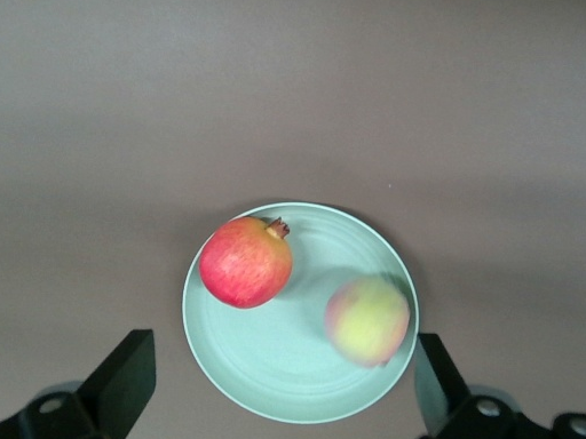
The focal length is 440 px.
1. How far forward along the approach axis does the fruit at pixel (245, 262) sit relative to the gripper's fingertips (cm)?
20.2
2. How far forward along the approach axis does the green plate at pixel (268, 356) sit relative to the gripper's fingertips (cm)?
26.9
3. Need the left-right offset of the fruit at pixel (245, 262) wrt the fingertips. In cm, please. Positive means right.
-4.8
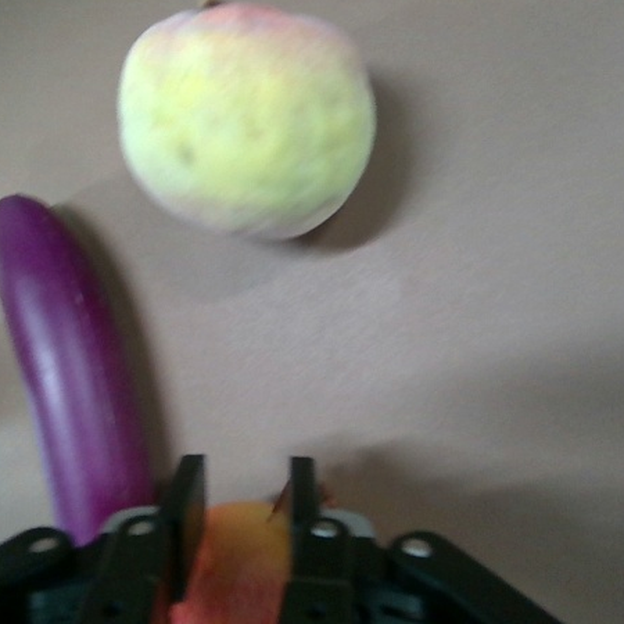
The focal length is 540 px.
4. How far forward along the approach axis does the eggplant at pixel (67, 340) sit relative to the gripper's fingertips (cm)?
4.5
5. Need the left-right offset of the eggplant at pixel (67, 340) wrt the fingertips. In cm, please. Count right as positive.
-7.2
